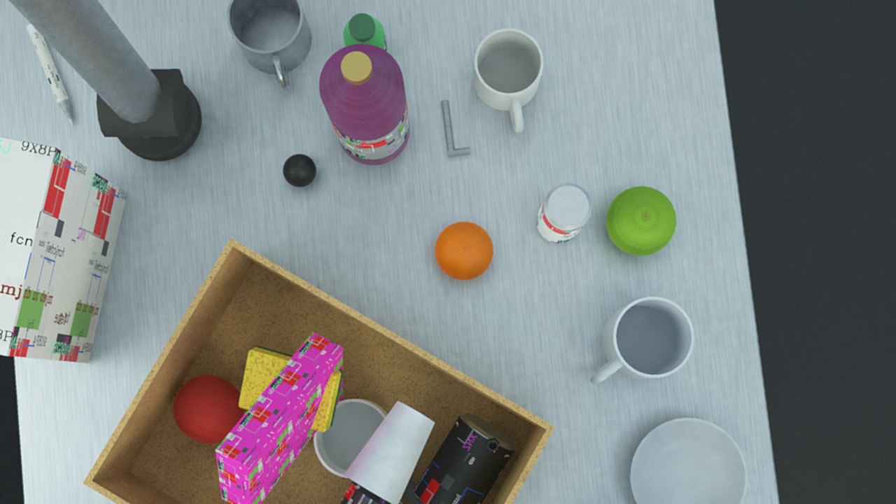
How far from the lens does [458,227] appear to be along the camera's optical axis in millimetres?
1548

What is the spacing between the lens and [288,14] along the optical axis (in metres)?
1.627

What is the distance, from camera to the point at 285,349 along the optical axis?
5.197 feet

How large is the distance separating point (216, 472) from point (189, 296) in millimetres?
211

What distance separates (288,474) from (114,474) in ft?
0.657

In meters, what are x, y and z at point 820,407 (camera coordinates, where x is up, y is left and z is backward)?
(-0.281, -0.672, -2.415)

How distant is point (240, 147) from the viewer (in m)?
1.613

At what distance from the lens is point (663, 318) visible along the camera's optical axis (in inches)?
62.50

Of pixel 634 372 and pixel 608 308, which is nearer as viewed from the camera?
pixel 634 372

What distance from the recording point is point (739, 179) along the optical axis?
246.0 centimetres

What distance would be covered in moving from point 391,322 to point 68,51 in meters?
0.530

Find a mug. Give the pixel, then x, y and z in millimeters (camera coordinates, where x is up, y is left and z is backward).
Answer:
[646,340], at (-105, -235, -1585)

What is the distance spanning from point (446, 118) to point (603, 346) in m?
0.330

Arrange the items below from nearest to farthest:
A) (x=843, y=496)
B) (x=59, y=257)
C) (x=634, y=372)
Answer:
(x=59, y=257) < (x=634, y=372) < (x=843, y=496)

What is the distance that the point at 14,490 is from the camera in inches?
87.79

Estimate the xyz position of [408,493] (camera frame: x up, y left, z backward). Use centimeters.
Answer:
(-28.0, 4.6, -154.7)

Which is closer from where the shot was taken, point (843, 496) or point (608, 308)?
point (608, 308)

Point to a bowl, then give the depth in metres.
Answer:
[689, 465], 1.569 metres

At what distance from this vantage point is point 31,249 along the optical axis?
130.3 centimetres
